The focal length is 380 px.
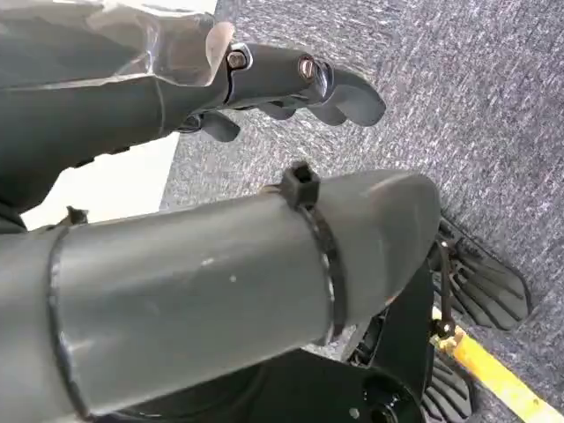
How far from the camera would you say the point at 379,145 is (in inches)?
26.19

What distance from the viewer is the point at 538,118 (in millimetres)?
486

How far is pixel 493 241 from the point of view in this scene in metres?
0.531

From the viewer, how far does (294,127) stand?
0.811 meters

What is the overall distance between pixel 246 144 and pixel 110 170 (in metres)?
0.463

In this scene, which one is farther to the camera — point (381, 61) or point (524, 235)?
point (381, 61)

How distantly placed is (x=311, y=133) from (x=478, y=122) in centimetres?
32.8

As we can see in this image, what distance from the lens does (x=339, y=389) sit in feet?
0.773

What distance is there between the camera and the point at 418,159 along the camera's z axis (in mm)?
613

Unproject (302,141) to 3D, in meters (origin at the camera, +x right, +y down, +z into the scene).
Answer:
(0.044, -0.148, 0.799)

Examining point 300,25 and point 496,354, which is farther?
point 300,25

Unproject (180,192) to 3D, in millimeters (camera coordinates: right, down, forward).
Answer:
(-318, -59, 1185)

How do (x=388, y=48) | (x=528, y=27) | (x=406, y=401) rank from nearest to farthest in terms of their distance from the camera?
(x=406, y=401)
(x=528, y=27)
(x=388, y=48)

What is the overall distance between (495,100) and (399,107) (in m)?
0.151

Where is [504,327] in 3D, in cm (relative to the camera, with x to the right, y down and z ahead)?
(30.8, 16.0, 51.4)

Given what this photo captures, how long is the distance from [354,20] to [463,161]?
33.5cm

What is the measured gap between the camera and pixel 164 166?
1.233 m

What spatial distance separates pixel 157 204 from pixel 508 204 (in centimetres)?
106.3

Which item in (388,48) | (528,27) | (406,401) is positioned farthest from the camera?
(388,48)

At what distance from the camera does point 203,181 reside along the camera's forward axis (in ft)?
3.557

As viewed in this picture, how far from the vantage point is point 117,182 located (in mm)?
1154

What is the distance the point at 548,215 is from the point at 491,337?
0.618 ft

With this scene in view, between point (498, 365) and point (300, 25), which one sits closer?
point (498, 365)
